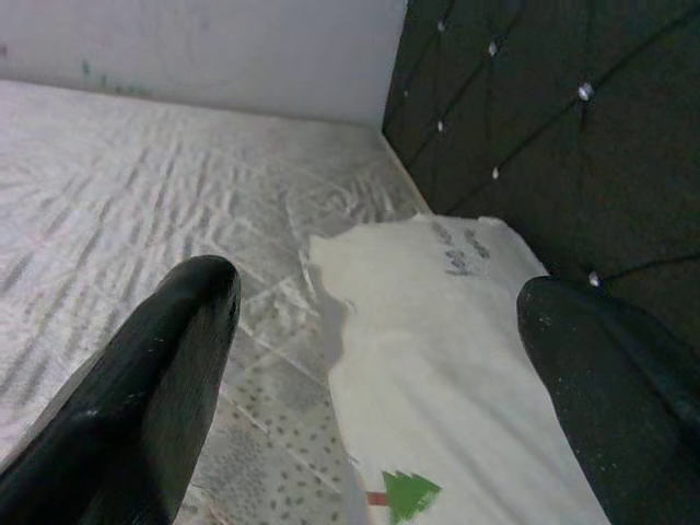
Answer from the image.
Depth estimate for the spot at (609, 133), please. 55.1 centimeters
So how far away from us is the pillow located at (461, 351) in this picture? 42.3 centimeters
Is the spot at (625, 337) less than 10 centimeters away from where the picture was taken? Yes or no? yes
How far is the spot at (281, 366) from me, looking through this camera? 57.7 centimeters
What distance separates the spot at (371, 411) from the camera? 41.3 centimeters
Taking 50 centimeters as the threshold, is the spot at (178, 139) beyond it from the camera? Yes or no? yes
